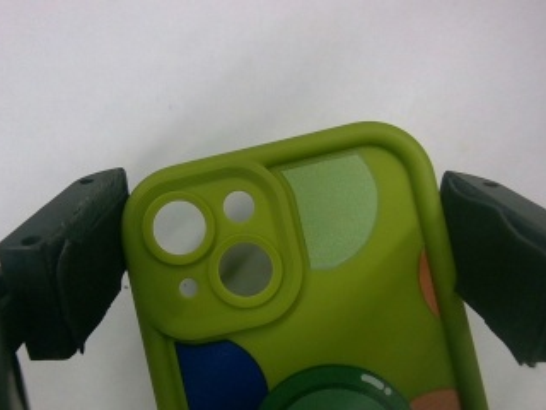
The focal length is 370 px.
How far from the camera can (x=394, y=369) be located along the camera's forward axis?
0.087 meters

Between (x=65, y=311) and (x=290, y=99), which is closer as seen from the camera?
(x=65, y=311)

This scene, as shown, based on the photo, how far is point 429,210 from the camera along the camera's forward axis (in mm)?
86

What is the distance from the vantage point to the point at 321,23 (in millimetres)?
162

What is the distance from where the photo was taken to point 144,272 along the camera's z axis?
0.085m

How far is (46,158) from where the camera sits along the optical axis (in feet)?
0.462

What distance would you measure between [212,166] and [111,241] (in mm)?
29

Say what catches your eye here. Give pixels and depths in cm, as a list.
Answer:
- lime-green phone case (304, 282): 8.6 cm

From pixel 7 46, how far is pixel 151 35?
2.47 inches

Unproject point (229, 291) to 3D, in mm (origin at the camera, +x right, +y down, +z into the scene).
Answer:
(-10, 20, 84)

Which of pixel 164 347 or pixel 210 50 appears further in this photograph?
pixel 210 50

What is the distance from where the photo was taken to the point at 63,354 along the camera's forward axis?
70mm

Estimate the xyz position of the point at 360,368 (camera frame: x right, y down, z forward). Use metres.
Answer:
(0.020, 0.038, 0.086)

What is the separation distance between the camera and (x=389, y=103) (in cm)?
15.1

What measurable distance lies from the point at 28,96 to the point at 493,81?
0.632 ft

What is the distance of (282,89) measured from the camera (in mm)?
152

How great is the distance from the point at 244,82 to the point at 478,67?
98mm

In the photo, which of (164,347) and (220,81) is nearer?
(164,347)
